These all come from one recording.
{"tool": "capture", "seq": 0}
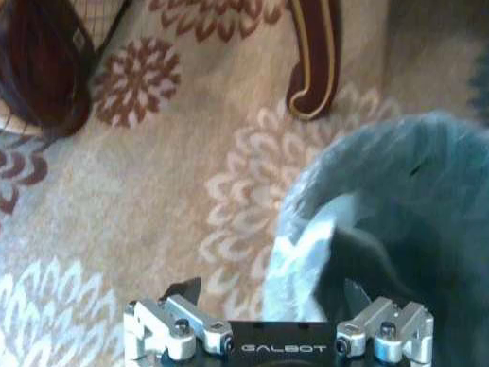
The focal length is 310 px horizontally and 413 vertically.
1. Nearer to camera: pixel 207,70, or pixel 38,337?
pixel 38,337
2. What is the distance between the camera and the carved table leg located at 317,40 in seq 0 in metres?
0.471
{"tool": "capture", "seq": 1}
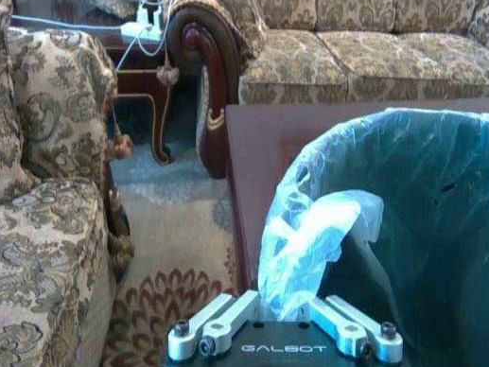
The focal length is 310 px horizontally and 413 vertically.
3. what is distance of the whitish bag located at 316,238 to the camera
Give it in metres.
0.150
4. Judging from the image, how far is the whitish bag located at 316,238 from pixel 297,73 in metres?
1.343
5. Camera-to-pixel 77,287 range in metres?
0.673
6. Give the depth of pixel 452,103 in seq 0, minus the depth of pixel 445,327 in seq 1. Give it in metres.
0.309
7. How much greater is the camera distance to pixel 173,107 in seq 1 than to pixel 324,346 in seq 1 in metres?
1.435
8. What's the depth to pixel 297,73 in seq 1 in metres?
1.414
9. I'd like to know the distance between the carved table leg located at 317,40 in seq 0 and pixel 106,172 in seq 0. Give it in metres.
0.450
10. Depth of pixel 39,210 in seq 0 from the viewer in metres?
0.618
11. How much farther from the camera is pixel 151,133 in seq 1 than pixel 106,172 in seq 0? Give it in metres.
0.928
